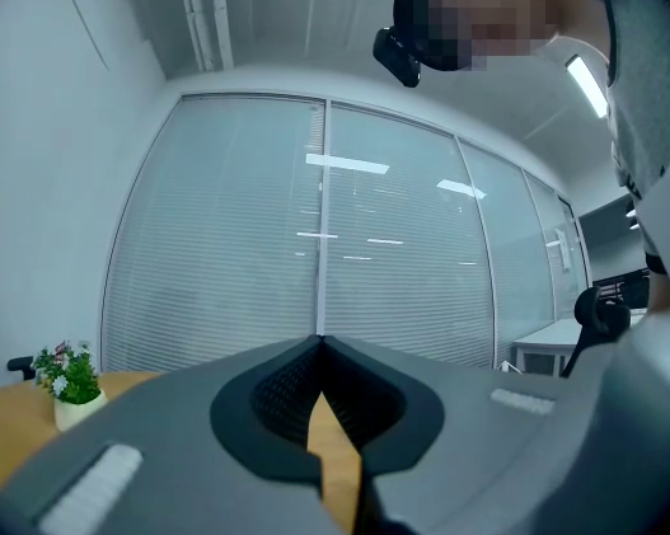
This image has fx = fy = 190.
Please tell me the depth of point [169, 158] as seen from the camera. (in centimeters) 72.1 centimeters
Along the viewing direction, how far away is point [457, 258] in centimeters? 100.7 centimeters
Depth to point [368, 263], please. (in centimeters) 87.9 centimeters
